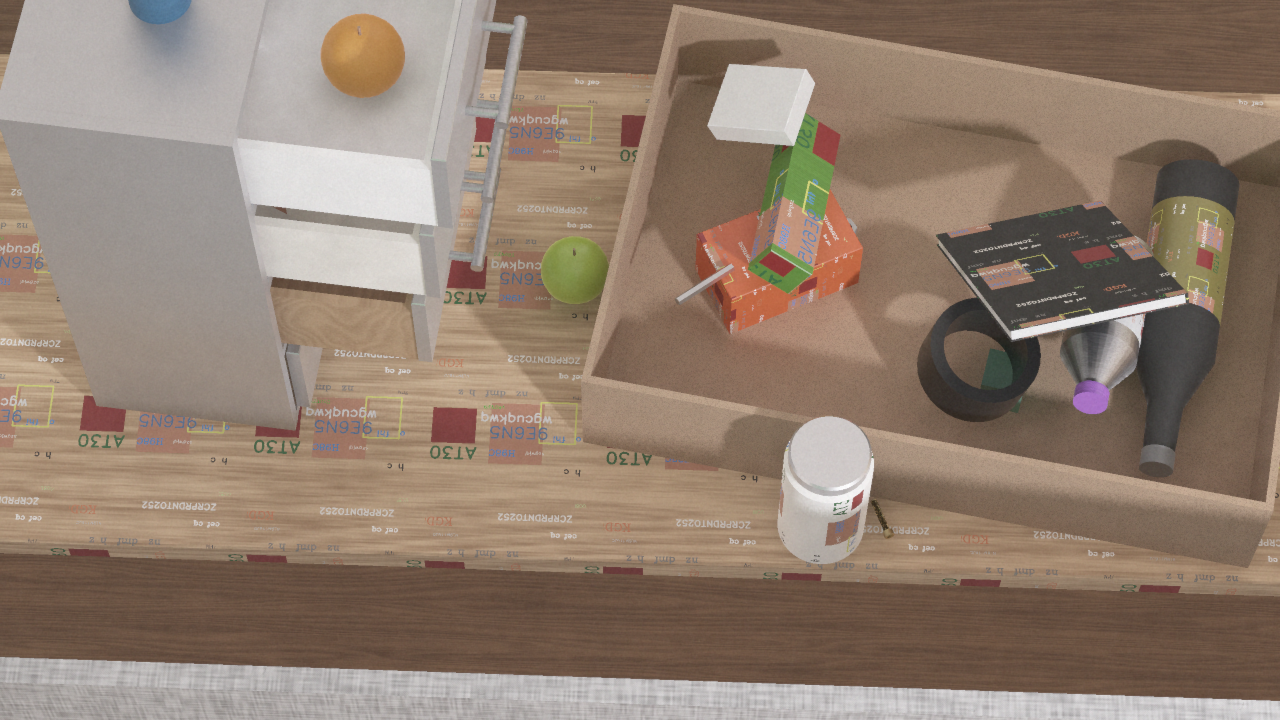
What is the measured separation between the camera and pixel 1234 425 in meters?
2.76

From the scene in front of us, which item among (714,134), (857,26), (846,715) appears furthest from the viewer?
(857,26)

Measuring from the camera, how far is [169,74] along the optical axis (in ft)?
7.72

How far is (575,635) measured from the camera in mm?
3654

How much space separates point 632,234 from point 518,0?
53.40 inches

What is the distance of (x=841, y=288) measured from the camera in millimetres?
2820

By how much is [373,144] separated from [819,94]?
1.924ft

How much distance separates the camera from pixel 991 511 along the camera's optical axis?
270.5 centimetres

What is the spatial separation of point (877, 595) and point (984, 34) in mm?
822

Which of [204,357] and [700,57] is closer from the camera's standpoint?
[204,357]

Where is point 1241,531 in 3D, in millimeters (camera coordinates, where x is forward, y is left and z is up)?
(2637, -518, -148)

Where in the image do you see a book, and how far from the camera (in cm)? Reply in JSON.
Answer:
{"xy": [1060, 271], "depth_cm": 264.6}

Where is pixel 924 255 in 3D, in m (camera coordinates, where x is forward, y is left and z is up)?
(2.840, -0.264, 0.097)

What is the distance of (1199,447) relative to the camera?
2.75 m

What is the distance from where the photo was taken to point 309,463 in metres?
2.74

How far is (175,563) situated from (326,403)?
0.99m

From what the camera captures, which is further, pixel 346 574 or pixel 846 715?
pixel 346 574

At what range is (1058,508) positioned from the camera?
2672 mm
